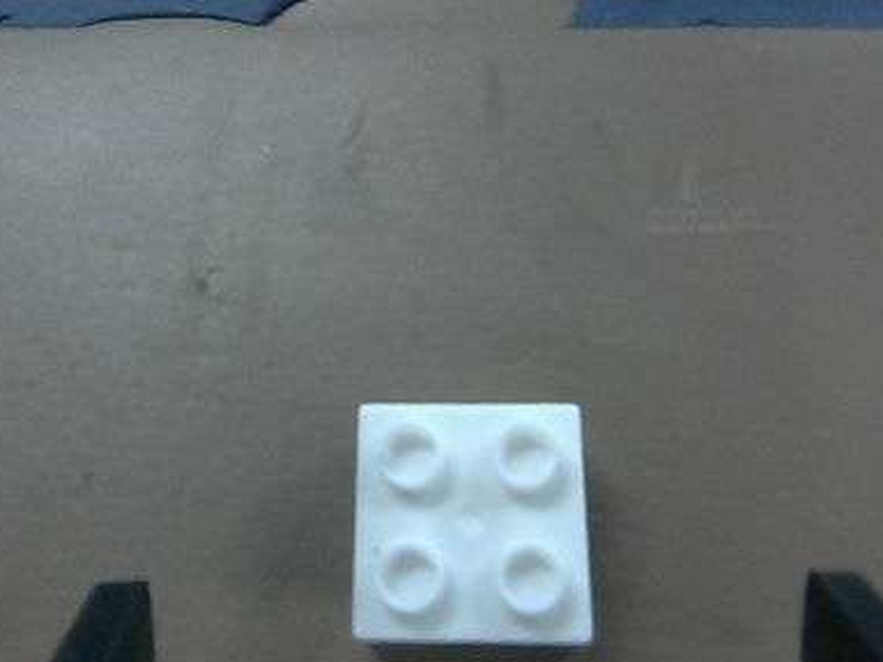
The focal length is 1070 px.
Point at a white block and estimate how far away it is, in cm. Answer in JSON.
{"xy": [472, 493], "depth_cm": 14.9}
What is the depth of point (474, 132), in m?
0.19
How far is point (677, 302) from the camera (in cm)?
17.8
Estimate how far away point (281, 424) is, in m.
0.17
